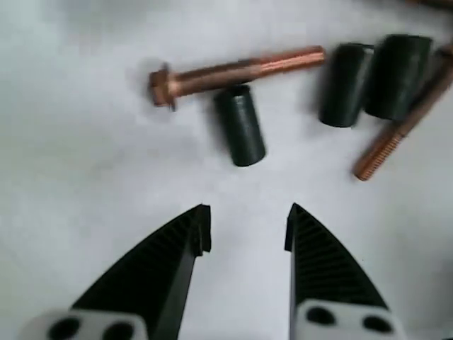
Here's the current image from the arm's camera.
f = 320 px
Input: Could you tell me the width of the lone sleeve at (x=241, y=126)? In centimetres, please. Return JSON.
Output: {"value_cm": 1.7}
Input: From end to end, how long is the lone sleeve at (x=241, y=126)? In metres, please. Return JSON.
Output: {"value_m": 0.037}
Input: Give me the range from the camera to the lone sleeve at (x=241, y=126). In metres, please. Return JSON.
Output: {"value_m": 0.143}
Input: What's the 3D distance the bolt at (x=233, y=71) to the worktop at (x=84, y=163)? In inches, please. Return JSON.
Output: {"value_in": 3.6}
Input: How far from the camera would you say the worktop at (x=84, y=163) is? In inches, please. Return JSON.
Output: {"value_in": 6.6}
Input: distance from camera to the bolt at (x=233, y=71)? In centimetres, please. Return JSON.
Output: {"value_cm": 13.4}
